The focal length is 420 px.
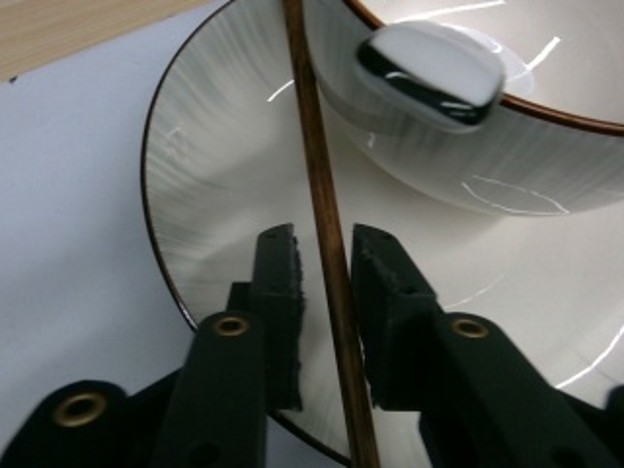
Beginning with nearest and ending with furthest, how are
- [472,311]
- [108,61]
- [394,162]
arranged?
[394,162]
[472,311]
[108,61]

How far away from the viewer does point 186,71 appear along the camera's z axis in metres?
0.13

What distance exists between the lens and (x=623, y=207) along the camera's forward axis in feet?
0.49

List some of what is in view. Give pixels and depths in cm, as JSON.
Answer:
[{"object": "saucer", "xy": [215, 176], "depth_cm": 13.2}, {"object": "bowl", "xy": [558, 147], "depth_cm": 7.8}, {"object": "thin brown chopstick", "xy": [312, 127], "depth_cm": 10.2}]

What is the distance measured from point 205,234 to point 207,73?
55 millimetres

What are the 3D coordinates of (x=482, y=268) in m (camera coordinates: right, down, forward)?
(0.053, 0.011, 0.136)

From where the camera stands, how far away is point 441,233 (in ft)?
0.46

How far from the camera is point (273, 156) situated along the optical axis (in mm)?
145

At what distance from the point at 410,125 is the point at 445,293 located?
6.3 cm

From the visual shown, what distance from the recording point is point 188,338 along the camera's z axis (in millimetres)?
121

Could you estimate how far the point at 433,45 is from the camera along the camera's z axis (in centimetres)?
5.4

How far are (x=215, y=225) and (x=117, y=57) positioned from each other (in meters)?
0.10

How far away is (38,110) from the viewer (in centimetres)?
15.0

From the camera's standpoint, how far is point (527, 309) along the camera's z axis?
131 millimetres

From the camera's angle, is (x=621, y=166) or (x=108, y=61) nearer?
(x=621, y=166)

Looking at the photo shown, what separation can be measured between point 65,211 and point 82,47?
0.08m

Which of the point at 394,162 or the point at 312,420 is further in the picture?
the point at 394,162

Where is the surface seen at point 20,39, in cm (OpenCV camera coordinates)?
(-12.3, -8.2, 16.8)
